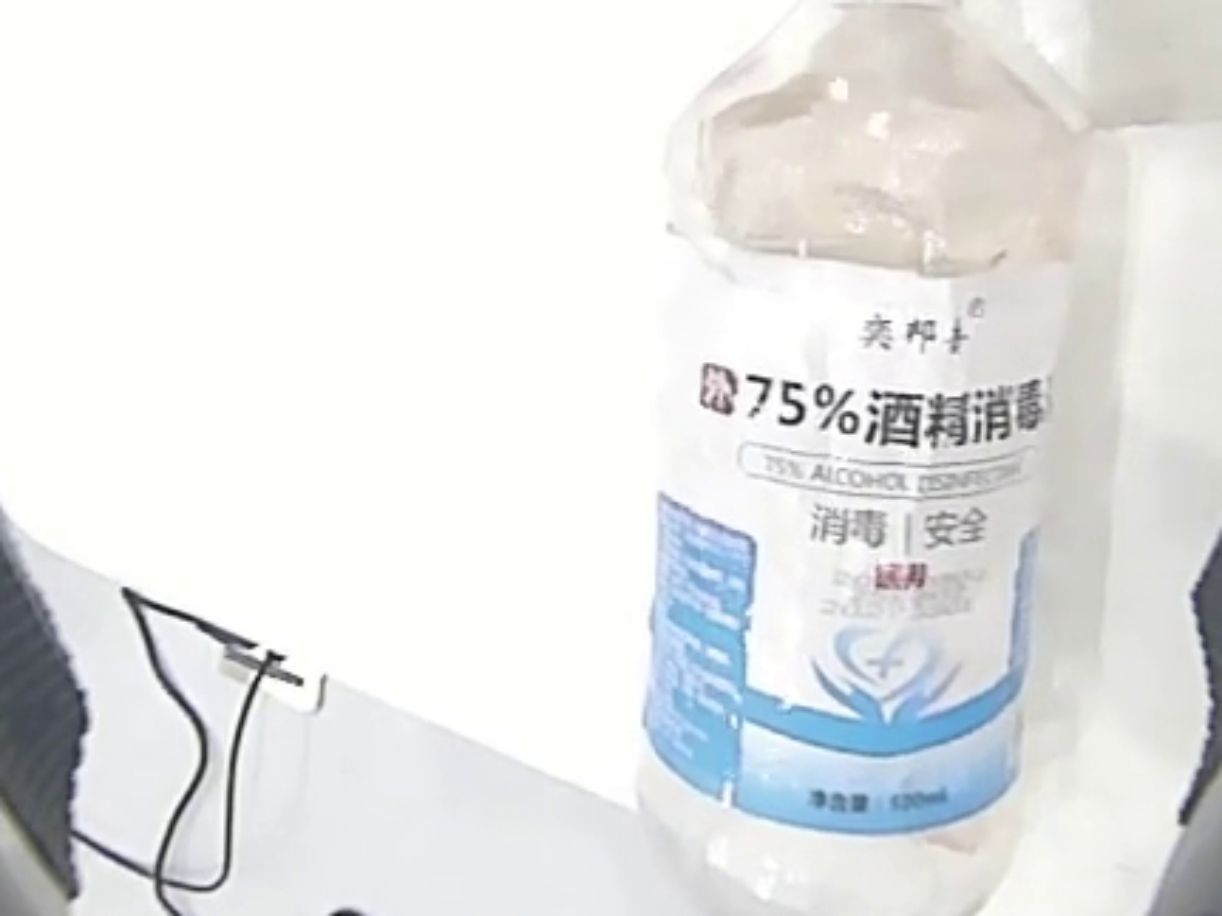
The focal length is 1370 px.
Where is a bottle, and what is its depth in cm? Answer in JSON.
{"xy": [874, 188], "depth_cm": 19.6}
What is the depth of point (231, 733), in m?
1.20
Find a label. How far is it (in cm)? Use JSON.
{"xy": [849, 480], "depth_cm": 20.3}
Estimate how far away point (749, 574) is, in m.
0.21
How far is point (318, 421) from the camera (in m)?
0.32
